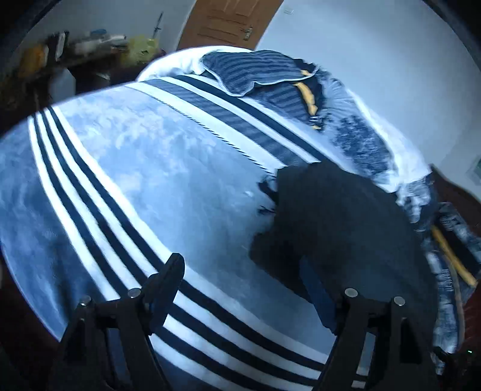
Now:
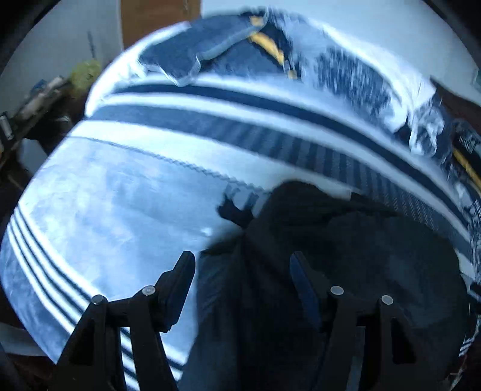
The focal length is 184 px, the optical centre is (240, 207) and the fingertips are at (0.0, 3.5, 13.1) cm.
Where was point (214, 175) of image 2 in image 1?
[255, 162]
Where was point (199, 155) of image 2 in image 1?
[245, 146]
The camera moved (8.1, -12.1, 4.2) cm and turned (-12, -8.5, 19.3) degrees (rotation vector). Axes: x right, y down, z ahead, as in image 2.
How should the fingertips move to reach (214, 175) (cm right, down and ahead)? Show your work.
Match in image 1: (255, 162)
Lens distortion: small
With the camera's turn undone = (255, 162) rotated by (12, 8.5, -19.3) degrees = (261, 110)
Shift in y = 110 - 175 = -65 px
Pixels from centre = 110 - 207 = -97 px
Depth = (focal length * move down - pixels from centre * move ahead) / shift = (184 * (-12.1) - (-97) * 4.2) / (-65) = (-2226.4 - (-407.4)) / (-65) = -1819 / (-65) = 28.0 cm
Right of the camera: about -4.1 cm
Down from the camera: about -5.0 cm
From the fingertips = (right, down, depth) - fingertips = (-4.1, -5.0, 28.0) - (0.0, 3.5, 13.1) = (-4.1, -8.5, 14.9) cm
Between the fingers? no
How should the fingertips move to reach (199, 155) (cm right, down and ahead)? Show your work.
Match in image 1: (245, 146)
Lens distortion: small
With the camera's turn undone = (245, 146) rotated by (12, 8.5, -19.3) degrees = (244, 97)
Shift in y = 97 - 155 = -58 px
Pixels from centre = 97 - 207 = -110 px
Depth = (focal length * move down - pixels from centre * move ahead) / shift = (184 * (-12.1) - (-110) * 4.2) / (-58) = (-2226.4 - (-462)) / (-58) = -1764.4 / (-58) = 30.4 cm
Right of the camera: about -7.2 cm
Down from the camera: about -9.0 cm
From the fingertips = (right, down, depth) - fingertips = (-7.2, -9.0, 30.4) - (0.0, 3.5, 13.1) = (-7.2, -12.5, 17.3) cm
Between the fingers? no
